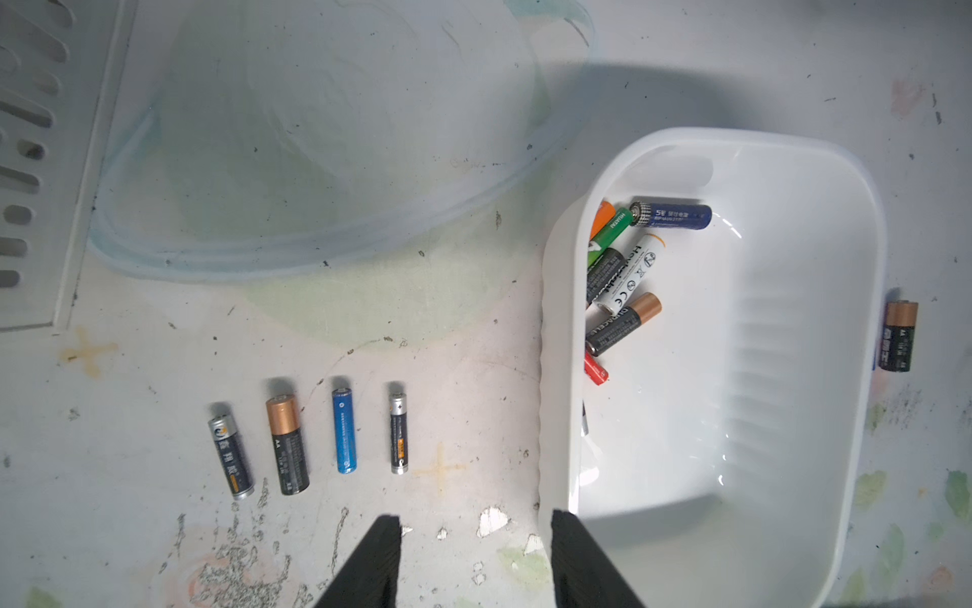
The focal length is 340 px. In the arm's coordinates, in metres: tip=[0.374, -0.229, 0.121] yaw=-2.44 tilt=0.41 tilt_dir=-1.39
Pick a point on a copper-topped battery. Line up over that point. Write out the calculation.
Copper-topped battery: at (281, 406)
Going straight down, the gripper lands at: (439, 387)
Error right in the image ~ -0.081 m
Error up in the image ~ -0.002 m
Image right, in the arm's axes = (cos(yaw), sin(yaw)) = (cos(-2.44), sin(-2.44)) = (-0.764, -0.645)
Image up, in the arm's axes = (-sin(yaw), cos(yaw)) = (0.645, -0.764)
Move = error right * image right + error up * image up = -0.081 * (-0.764, -0.645) + (-0.002) * (0.645, -0.764) = (0.061, 0.054) m
New position = tip + move = (0.374, -0.229) + (0.061, 0.054) = (0.435, -0.175) m
Distance to move = sqrt(0.061**2 + 0.054**2) = 0.081 m
Already lined up (within 0.02 m)? 0.081 >= 0.02, so no
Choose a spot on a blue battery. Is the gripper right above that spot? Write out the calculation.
Blue battery: at (342, 395)
Going straight down, the gripper lands at: (439, 387)
Error right in the image ~ -0.053 m
Error up in the image ~ 0.001 m
Image right, in the arm's axes = (cos(yaw), sin(yaw)) = (cos(-2.44), sin(-2.44)) = (-0.764, -0.645)
Image up, in the arm's axes = (-sin(yaw), cos(yaw)) = (0.645, -0.764)
Move = error right * image right + error up * image up = -0.053 * (-0.764, -0.645) + 0.001 * (0.645, -0.764) = (0.041, 0.033) m
New position = tip + move = (0.374, -0.229) + (0.041, 0.033) = (0.415, -0.196) m
Distance to move = sqrt(0.041**2 + 0.033**2) = 0.053 m
Lined up (within 0.02 m)? 0.053 >= 0.02, so no
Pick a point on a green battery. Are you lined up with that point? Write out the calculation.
Green battery: at (622, 218)
Going straight down, the gripper lands at: (439, 387)
Error right in the image ~ 0.105 m
Error up in the image ~ 0.090 m
Image right, in the arm's axes = (cos(yaw), sin(yaw)) = (cos(-2.44), sin(-2.44)) = (-0.764, -0.645)
Image up, in the arm's axes = (-sin(yaw), cos(yaw)) = (0.645, -0.764)
Move = error right * image right + error up * image up = 0.105 * (-0.764, -0.645) + 0.090 * (0.645, -0.764) = (-0.022, -0.136) m
New position = tip + move = (0.374, -0.229) + (-0.022, -0.136) = (0.352, -0.365) m
Distance to move = sqrt((-0.022)**2 + (-0.136)**2) = 0.138 m
Lined up (within 0.02 m)? 0.138 >= 0.02, so no
